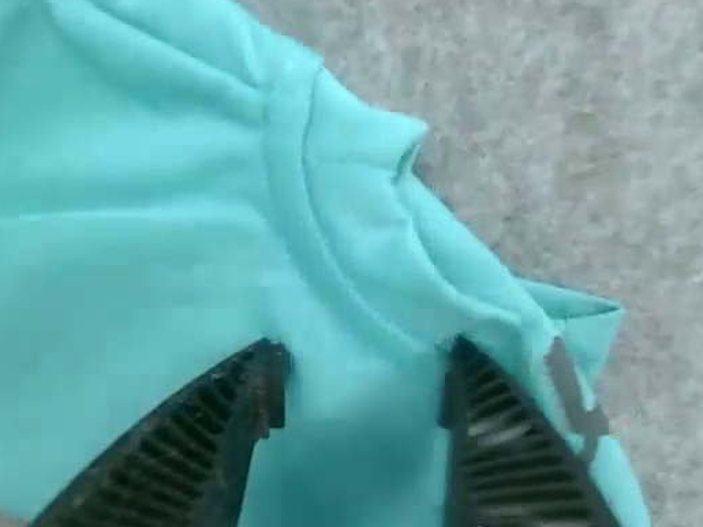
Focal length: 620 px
Tell me how far into the scene the surface at <97, 101> sits, measured from the camera. Give it in millimeters. Answer in JSON.
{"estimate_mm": 109}
I want to know how far the surface at <433, 210> is from the camera. Give it in millimeters. Answer in JSON.
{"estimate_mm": 118}
How much distance separates the camera from the surface at <146, 283>, in millimeters? Answer in JSON.
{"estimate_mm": 120}
Which is closest to the camera between the surface at <526, 434> and the surface at <451, 180>? Answer in JSON.
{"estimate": "surface at <526, 434>"}
please estimate depth for the surface at <307, 88>
Give it in millimeters. Answer in JSON.
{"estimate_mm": 109}
Distance from the surface at <526, 434> to the surface at <433, 210>, in millimeters? Answer in JSON.
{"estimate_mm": 43}
